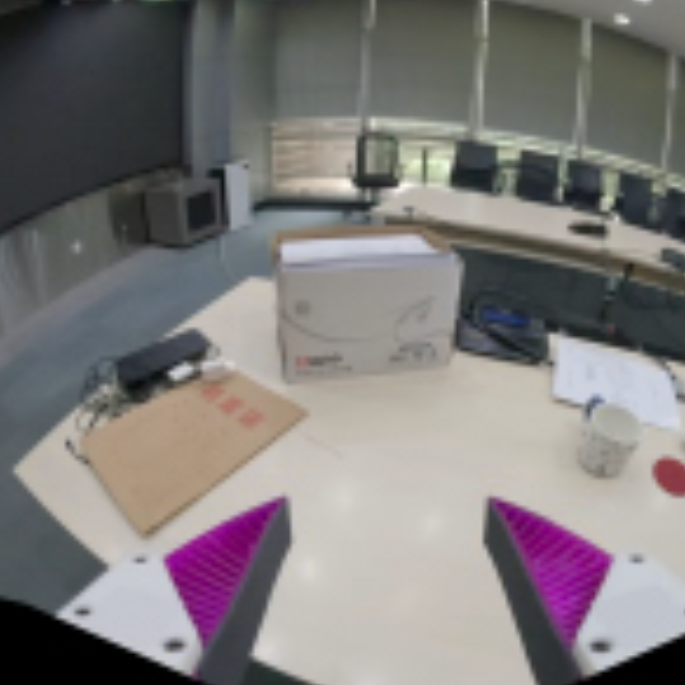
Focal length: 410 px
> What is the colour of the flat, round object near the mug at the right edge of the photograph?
The flat, round object is red.
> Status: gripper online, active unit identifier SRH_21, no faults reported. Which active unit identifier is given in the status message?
The active unit identifier is SRH_21.
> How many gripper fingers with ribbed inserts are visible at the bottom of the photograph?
There are two gripper fingers with ribbed inserts.
> Order the white table located at <382, 509> and the white box located at <368, 302> by distance to the camera: which is closest?
The white table
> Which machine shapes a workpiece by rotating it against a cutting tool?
A lathe.
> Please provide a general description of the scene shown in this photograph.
The photograph shows a meeting room with a pale table in the foreground, on which rest a box, a flat brown item, cables, papers and a mug. Behind it are another long table, a row of dark chairs and tall windows with blinds. Parts of a gripper are visible at the lower edge of the view.
